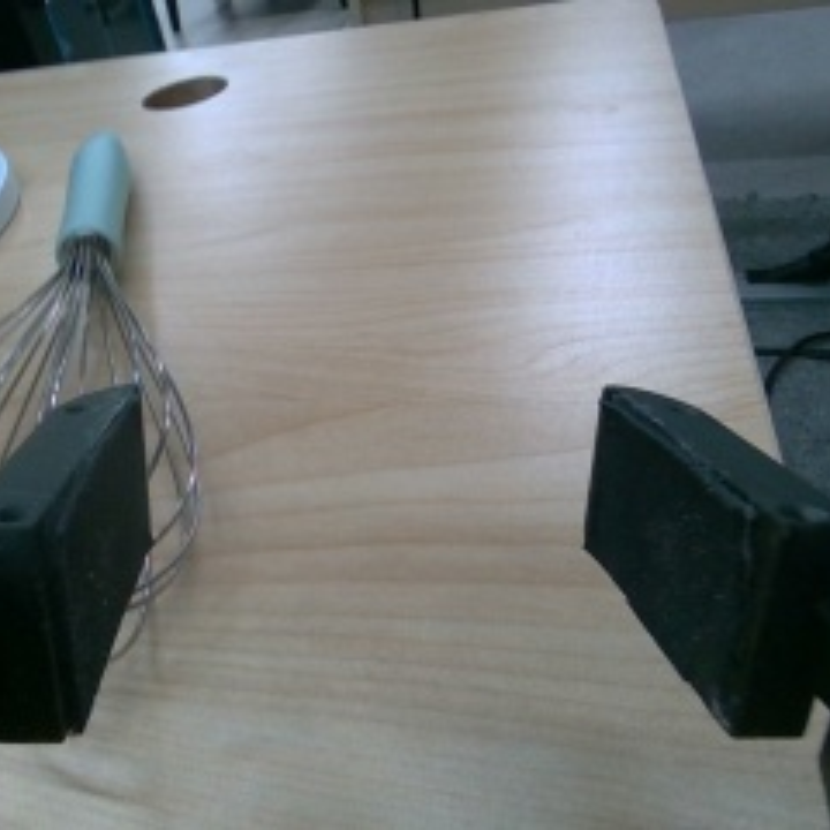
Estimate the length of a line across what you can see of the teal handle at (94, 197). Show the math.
True span ≈ 2.2 cm
Edges: (66, 194), (124, 202)
Apparent span = √((124 - 66)² + (202 - 194)²) = 59 px
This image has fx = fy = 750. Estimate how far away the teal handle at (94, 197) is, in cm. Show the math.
Depth = focal length · true span / apparent span = 750 · 2.2 / 59 = 28.0 cm
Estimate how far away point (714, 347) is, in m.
0.191
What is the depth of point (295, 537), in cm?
16.8
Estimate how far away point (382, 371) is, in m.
0.206
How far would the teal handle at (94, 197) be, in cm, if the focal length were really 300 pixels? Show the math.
Depth = focal length · true span / apparent span = 300 · 2.2 / 59 = 11.2 cm
